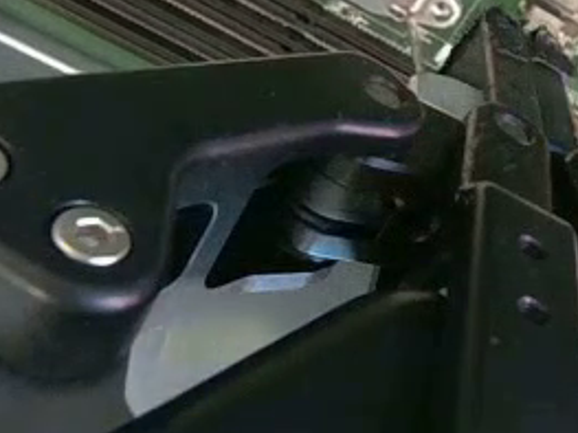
**depth from camera for the spot at (315, 275)**
11.1 cm

**Could you estimate how much farther the spot at (315, 141) is from the camera than the spot at (23, 245)?**
2.8 cm

**Is it the spot at (23, 335) or the spot at (20, 64) that's farther from the camera?**
the spot at (20, 64)

**The spot at (315, 275) and the spot at (23, 245): distance?**
4.7 cm

